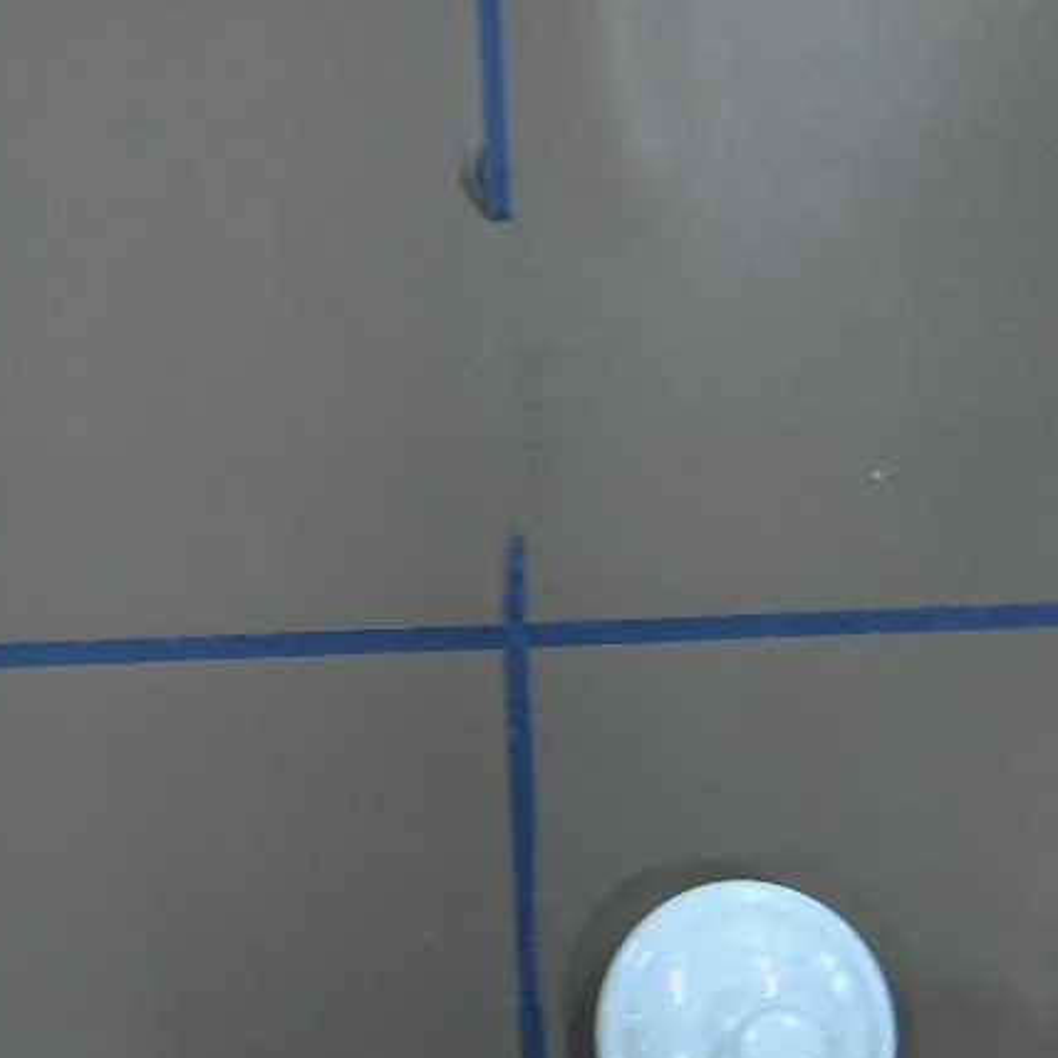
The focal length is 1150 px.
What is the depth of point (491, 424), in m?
0.461
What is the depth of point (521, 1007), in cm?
42.4
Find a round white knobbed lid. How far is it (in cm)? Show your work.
Pixel: (747, 1029)
Edge pixels: (595, 1034), (895, 1034)
Size in pixels = 895 - 595 = 300 px
Real size ≈ 10.8 cm
Distance = focal length × real size / size in pixels = 1150 × 10.8 / 300 = 41.4 cm
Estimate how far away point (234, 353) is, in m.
0.465
